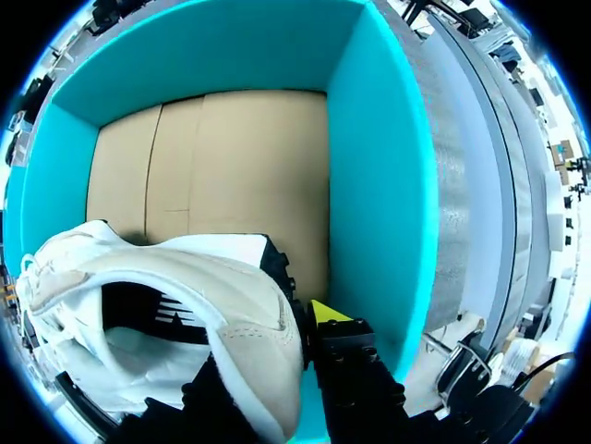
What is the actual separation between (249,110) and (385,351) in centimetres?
23.9

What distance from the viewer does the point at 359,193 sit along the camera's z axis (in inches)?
4.87

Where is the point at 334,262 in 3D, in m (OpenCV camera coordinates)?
(0.038, 0.033, 0.176)

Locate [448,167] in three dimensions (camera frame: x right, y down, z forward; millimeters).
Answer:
(234, -89, 217)

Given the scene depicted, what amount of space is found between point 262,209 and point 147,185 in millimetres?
144

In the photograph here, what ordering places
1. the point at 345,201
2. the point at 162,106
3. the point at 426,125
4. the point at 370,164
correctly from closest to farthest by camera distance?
the point at 426,125
the point at 370,164
the point at 345,201
the point at 162,106

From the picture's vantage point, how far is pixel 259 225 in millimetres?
187

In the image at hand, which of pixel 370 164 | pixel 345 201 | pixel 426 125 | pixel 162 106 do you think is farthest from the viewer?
pixel 162 106

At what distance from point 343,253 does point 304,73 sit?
18.3 centimetres

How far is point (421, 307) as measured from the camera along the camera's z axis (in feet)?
0.208

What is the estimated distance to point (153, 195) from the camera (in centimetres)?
17.7

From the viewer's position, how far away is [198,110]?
0.588 ft

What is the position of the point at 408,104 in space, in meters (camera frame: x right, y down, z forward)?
(0.050, -0.053, 0.062)

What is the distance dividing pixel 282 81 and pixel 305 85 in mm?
27

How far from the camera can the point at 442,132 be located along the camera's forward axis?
0.709 feet

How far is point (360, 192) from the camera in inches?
4.83

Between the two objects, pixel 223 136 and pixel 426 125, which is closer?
pixel 426 125

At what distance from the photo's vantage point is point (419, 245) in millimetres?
65

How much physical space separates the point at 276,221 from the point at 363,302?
0.362 feet

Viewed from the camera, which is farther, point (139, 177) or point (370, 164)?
point (139, 177)

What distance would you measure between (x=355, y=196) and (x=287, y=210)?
0.076 m

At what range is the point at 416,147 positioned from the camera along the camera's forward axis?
0.064 m

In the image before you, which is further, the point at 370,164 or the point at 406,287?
the point at 370,164
